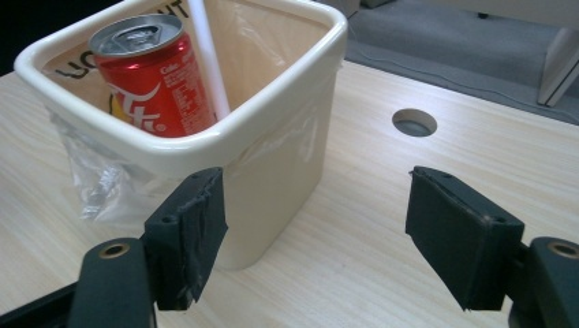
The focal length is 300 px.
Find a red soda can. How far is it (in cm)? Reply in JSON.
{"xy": [141, 48], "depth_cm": 16.4}
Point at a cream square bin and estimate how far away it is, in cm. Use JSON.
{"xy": [277, 37], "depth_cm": 23.7}
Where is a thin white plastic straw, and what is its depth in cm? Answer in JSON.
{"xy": [201, 33], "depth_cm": 23.0}
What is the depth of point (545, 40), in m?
1.742
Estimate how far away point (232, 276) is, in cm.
23.2
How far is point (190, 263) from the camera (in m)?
0.071
